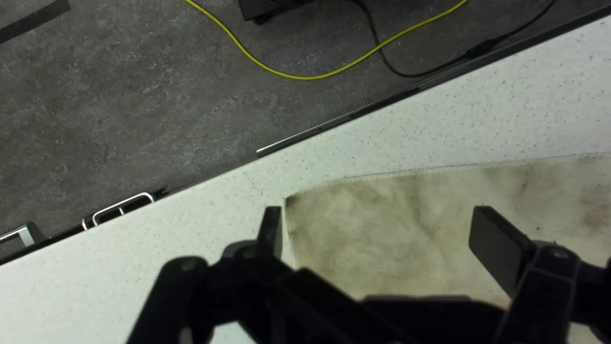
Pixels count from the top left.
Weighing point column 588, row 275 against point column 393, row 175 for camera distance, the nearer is point column 588, row 275.
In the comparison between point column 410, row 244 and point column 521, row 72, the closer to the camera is point column 521, row 72.
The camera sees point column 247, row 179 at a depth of 341 millimeters.
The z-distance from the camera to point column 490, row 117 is 298 millimeters.
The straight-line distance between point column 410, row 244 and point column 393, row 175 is 69 millimeters.
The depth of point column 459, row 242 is 322 millimeters.
